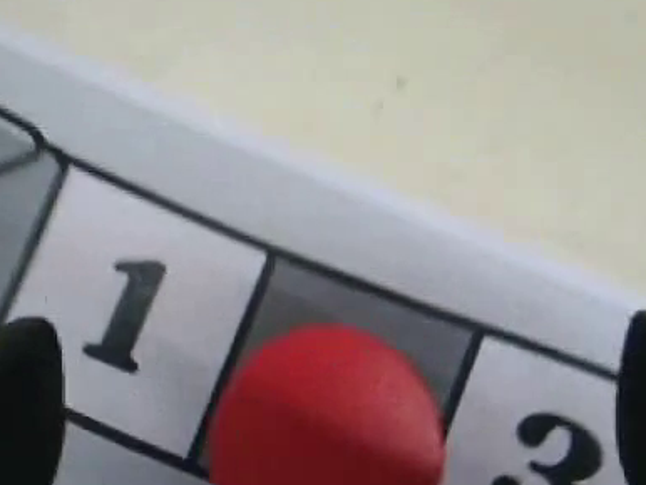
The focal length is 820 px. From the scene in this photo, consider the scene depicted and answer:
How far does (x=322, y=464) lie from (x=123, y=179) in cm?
8.1

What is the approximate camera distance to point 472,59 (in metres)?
0.174

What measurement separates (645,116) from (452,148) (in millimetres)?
41

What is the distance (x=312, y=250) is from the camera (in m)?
0.173

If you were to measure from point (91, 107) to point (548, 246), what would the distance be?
0.100 metres

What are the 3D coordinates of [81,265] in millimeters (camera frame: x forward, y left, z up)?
(173, 50, -5)

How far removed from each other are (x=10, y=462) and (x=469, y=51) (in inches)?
4.84

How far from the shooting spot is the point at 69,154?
173 millimetres

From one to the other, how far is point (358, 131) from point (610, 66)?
0.055m

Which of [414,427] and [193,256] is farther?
[193,256]

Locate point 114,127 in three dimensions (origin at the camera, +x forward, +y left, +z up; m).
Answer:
(0.173, 0.044, 0.024)

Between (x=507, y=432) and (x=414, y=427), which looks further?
(x=507, y=432)

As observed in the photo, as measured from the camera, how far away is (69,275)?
17.3cm

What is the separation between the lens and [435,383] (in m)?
0.173

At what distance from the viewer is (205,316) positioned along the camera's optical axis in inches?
6.79

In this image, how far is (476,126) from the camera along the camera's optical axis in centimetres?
17.3

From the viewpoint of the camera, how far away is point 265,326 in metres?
0.173

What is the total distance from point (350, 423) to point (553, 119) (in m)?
0.086

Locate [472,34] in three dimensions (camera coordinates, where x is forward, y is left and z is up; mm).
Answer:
(174, -32, 44)

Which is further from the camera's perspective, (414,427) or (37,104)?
(37,104)

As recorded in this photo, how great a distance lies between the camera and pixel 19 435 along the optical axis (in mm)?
93
